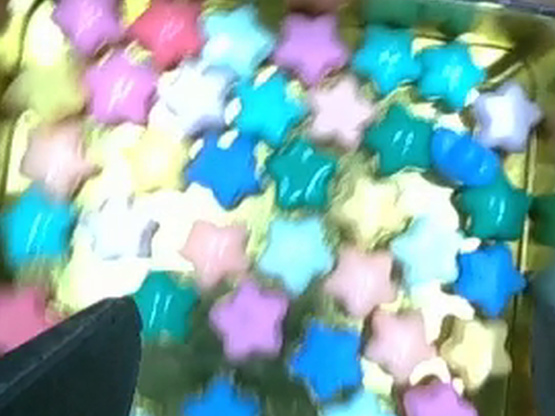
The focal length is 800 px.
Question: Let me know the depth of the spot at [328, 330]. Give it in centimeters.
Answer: 24.9 cm

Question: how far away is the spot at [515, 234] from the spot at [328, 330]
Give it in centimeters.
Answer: 6.7 cm

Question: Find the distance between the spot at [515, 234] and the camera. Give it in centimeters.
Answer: 25.2 cm

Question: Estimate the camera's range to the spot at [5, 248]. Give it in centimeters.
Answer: 24.8 cm

